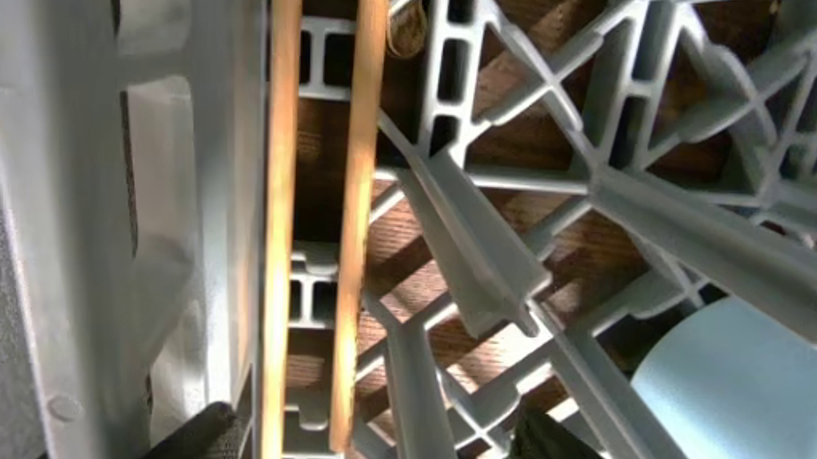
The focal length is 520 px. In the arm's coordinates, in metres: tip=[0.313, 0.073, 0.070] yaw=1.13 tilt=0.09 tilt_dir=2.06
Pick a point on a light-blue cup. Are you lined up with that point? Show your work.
Light-blue cup: at (760, 402)
Where the gripper would land: (362, 311)
Error right in the picture ≈ 0.093 m
Error up in the picture ≈ -0.012 m
Picture right, in the arm's axes = (cos(yaw), sin(yaw)) = (cos(1.13), sin(1.13)) = (0.427, 0.904)
Picture up, in the arm's axes = (-sin(yaw), cos(yaw)) = (-0.904, 0.427)
Move = error right · picture right + error up · picture up = 0.093 · (0.427, 0.904) + (-0.012) · (-0.904, 0.427) = (0.051, 0.079) m
Goal = tip + move = (0.313, 0.073) + (0.051, 0.079) = (0.364, 0.152) m
Length of the move = √(0.051² + 0.079²) = 0.094 m
Lined up (within 0.02 m)? 0.094 ≥ 0.02, so no
